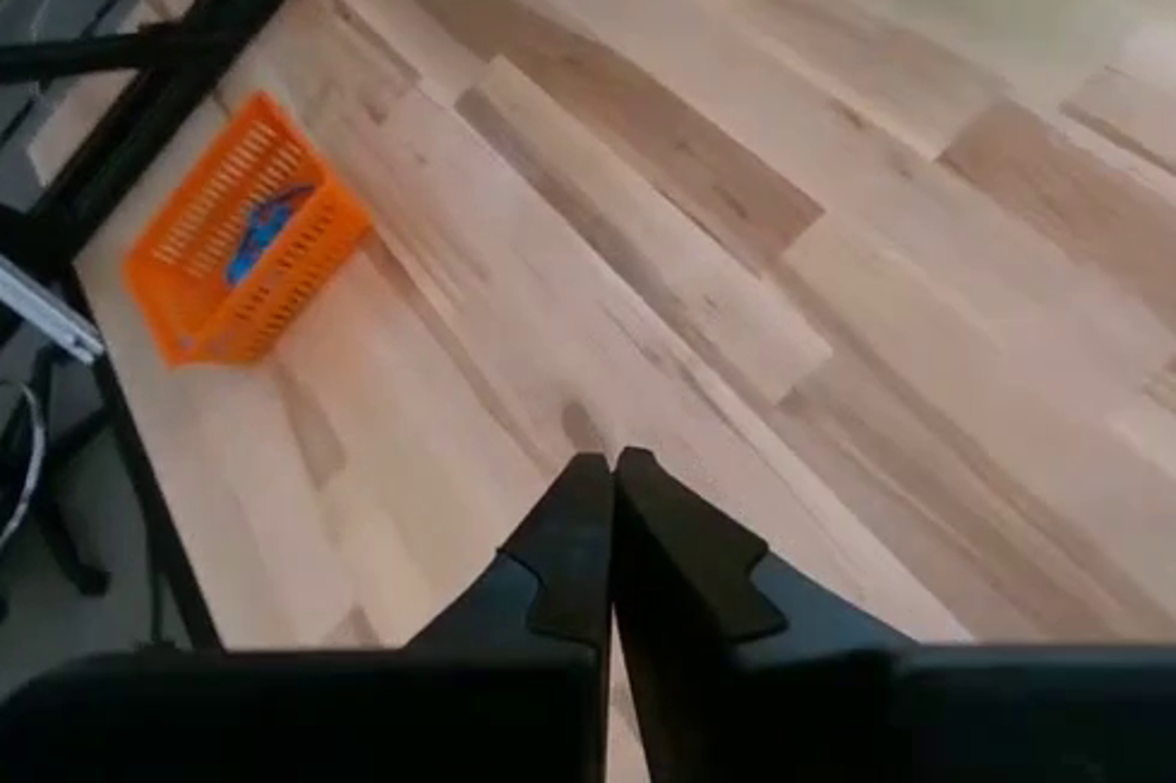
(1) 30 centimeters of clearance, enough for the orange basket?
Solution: Yes
